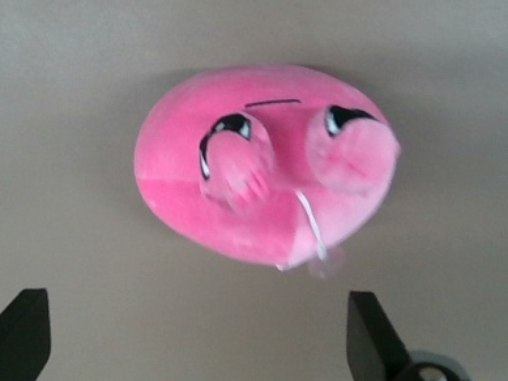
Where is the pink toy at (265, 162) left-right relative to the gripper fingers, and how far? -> 3 cm right, approximately.
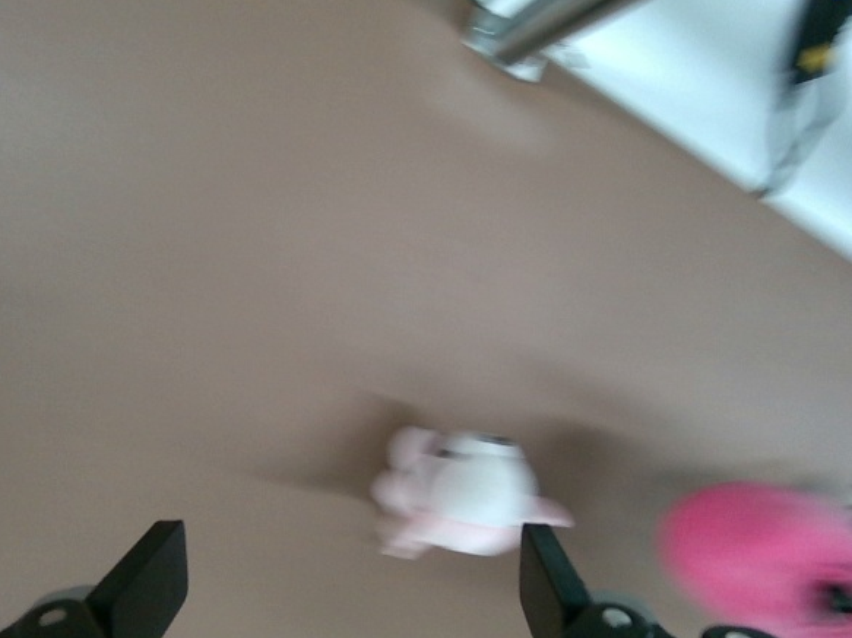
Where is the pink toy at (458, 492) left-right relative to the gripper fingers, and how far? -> 7 cm right, approximately.
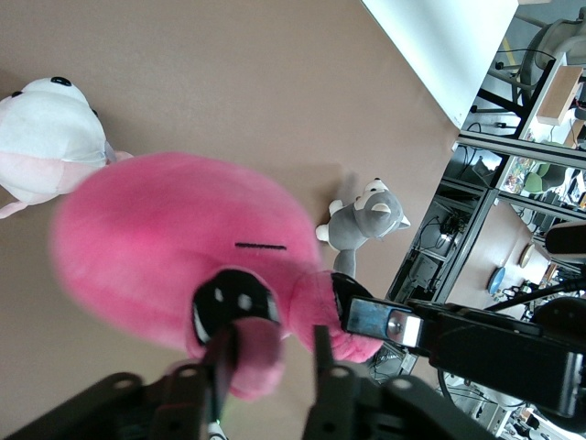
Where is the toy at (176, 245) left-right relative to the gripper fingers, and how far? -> 7 cm left, approximately.
